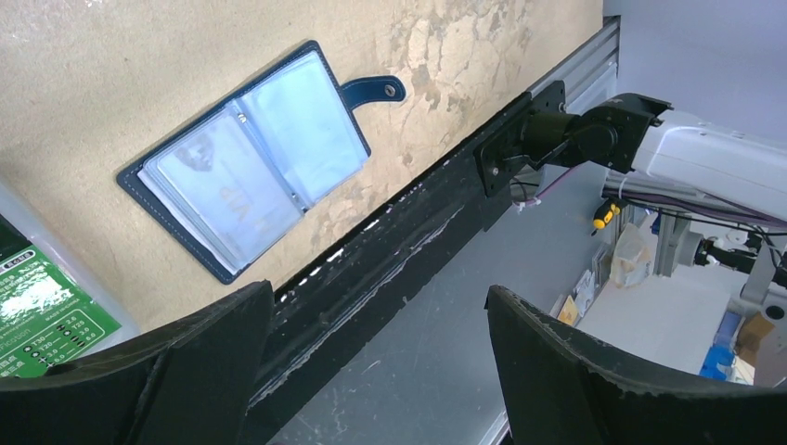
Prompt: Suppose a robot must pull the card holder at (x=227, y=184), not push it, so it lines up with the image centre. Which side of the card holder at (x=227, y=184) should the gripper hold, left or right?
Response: right

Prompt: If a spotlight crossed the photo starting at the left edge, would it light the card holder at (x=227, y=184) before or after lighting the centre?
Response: before

